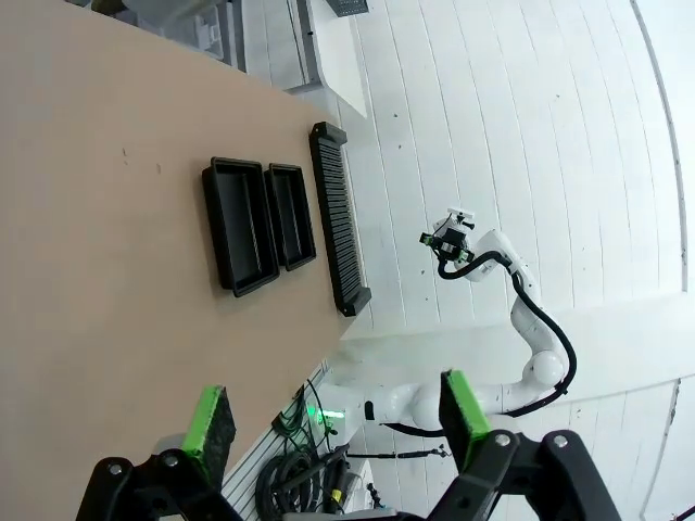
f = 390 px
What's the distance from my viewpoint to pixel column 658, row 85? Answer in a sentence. Seen from the camera, pixel column 658, row 85 lies at a depth of 155.7 centimetres.
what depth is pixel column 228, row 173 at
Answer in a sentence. Pixel column 228, row 173 lies at roughly 55.8 centimetres from the camera.
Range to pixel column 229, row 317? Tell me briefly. The depth at pixel column 229, row 317 is 53.6 centimetres.
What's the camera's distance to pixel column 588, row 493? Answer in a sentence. Pixel column 588, row 493 appears at a camera distance of 7.3 centimetres.
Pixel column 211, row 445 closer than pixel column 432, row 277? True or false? true
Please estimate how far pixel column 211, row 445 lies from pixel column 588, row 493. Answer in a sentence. The straight-line distance between pixel column 211, row 445 and pixel column 588, row 493 is 10.9 centimetres.
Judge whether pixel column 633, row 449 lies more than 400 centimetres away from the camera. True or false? false
